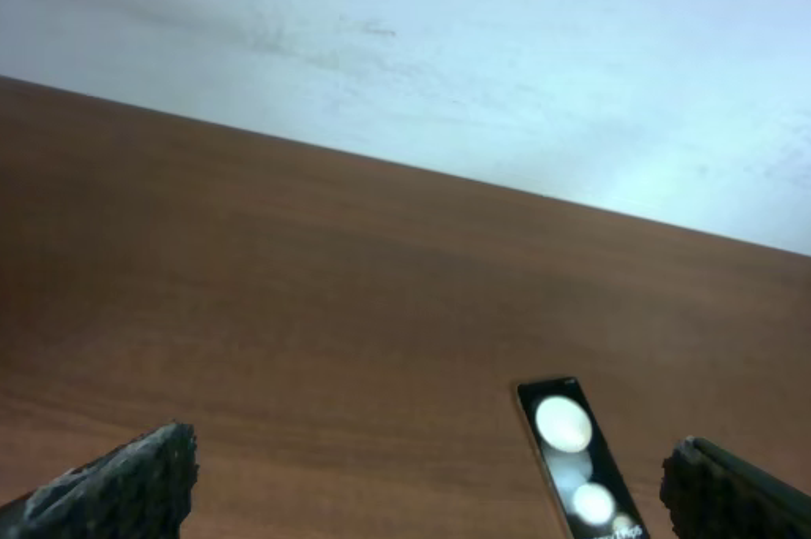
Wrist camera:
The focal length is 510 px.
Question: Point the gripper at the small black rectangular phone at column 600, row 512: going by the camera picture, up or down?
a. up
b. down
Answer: b. down

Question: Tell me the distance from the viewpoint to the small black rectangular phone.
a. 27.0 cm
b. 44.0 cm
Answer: b. 44.0 cm

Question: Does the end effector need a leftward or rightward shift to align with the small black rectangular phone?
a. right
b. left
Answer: a. right

